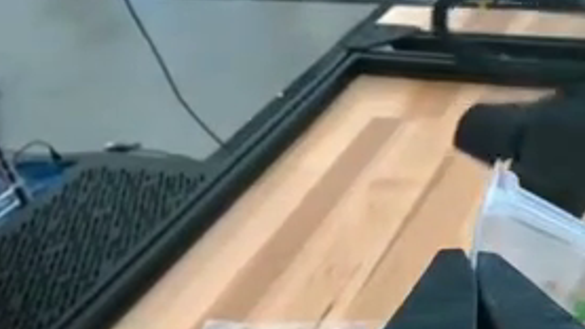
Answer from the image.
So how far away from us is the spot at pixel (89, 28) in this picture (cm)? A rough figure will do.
341 centimetres
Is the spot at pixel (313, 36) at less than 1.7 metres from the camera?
no
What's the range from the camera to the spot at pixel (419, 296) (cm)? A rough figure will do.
8 centimetres
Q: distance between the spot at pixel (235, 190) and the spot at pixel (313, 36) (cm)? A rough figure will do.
232 centimetres
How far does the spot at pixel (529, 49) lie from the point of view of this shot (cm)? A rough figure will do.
65 centimetres
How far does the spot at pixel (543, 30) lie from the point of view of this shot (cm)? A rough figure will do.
68 centimetres
